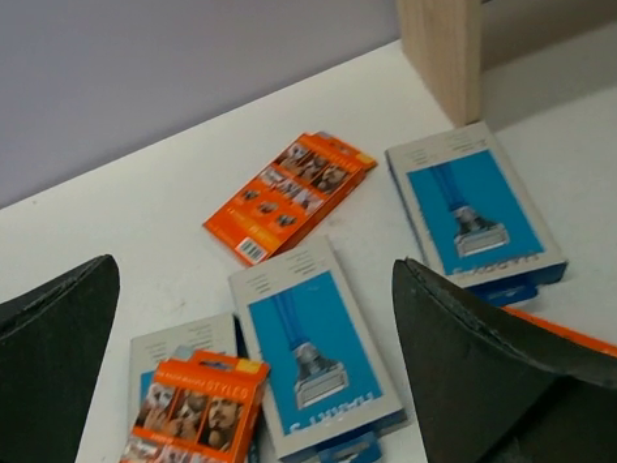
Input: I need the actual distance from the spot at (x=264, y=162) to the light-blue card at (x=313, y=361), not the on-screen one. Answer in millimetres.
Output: Approximately 292 mm.
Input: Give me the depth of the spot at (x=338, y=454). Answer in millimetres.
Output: Approximately 427 mm.
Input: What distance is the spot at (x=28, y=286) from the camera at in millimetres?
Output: Approximately 639 mm.
